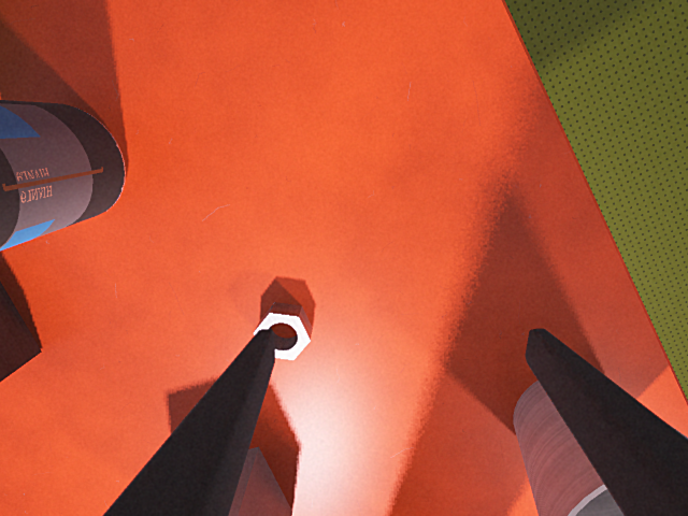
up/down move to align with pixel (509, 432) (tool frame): down 4.8 inches
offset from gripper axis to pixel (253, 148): left 2.5 inches and up 1.9 inches
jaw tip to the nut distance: 3.9 inches
